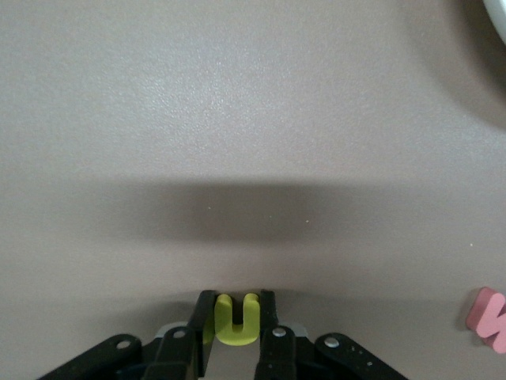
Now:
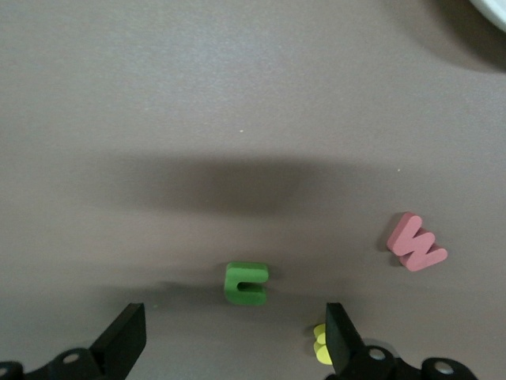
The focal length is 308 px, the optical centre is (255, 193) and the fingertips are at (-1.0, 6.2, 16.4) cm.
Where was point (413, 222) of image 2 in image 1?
[496, 301]
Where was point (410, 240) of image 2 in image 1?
[494, 320]
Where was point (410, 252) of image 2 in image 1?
[496, 333]
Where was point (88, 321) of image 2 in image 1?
out of view
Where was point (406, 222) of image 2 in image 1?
[488, 300]
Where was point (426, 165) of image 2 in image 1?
[500, 236]
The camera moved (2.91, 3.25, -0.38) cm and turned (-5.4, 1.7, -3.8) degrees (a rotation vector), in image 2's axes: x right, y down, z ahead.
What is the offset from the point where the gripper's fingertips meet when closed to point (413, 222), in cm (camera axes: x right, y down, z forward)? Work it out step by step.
Match in image 1: (496, 301)
Lens distortion: small
Corrected for the turn = (496, 301) rotated by (5.4, -1.7, 3.8) degrees = (469, 282)
Shift in y = 282 - 222 = 60 px
Pixels from centre = 282 - 193 = 89 px
Depth = (focal length · move down - pixels from centre · move ahead) / shift = (308 · 3.25 - 89 · (-0.38)) / 60 = (1001 - (-33.82)) / 60 = 1034.82 / 60 = 17.2 cm
Right of the camera = (x - centre x) · depth / focal length = (413 - 255) · 17.2 / 308 = 8.8 cm
Down from the camera = (y - centre y) · depth / focal length = (222 - 193) · 17.2 / 308 = 1.6 cm
From the fingertips = (right, down, depth) - fingertips = (8.8, 1.6, 17.2) - (-1.0, 6.2, 16.4) = (9.8, -4.6, 0.8) cm
Would closing now pinch that exact spot? no
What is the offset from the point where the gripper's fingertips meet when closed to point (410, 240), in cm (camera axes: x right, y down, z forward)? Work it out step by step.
Match in image 1: (494, 320)
Lens distortion: small
Corrected for the turn = (494, 320) rotated by (5.4, -1.7, 3.8) degrees = (464, 299)
Shift in y = 299 - 240 = 59 px
Pixels from centre = 299 - 193 = 106 px
Depth = (focal length · move down - pixels from centre · move ahead) / shift = (308 · 3.25 - 106 · (-0.38)) / 59 = (1001 - (-40.28)) / 59 = 1041.28 / 59 = 17.6 cm
Right of the camera = (x - centre x) · depth / focal length = (410 - 255) · 17.6 / 308 = 8.9 cm
Down from the camera = (y - centre y) · depth / focal length = (240 - 193) · 17.6 / 308 = 2.7 cm
From the fingertips = (right, down, depth) - fingertips = (8.9, 2.7, 17.6) - (-1.0, 6.2, 16.4) = (9.9, -3.5, 1.2) cm
Would closing now pinch that exact spot? no
